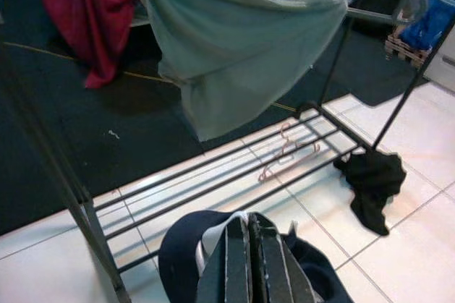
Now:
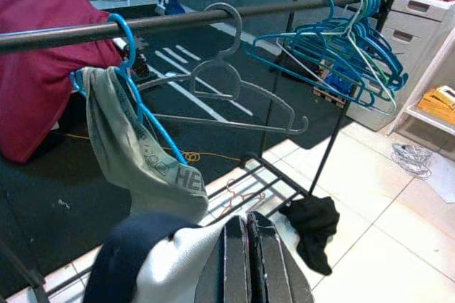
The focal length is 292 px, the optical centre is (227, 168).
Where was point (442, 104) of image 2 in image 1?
out of view
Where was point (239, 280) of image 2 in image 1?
on the gripper
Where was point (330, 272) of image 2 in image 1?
[387, 234]
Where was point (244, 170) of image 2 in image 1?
[299, 120]
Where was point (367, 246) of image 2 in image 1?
[433, 213]
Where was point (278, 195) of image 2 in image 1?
[333, 149]
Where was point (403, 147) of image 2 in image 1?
out of view
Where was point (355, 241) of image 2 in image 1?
[419, 206]
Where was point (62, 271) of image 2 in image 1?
[109, 195]
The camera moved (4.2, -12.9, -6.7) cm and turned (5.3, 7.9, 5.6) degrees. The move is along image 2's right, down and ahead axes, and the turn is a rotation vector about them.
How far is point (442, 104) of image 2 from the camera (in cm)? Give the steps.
Match in image 1: out of view, so can't triangulate
Depth by eye ≈ 164.2 cm
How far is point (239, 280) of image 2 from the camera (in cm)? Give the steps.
Match in image 1: it moves with the camera, so can't triangulate
Depth by eye ≈ 7.4 cm
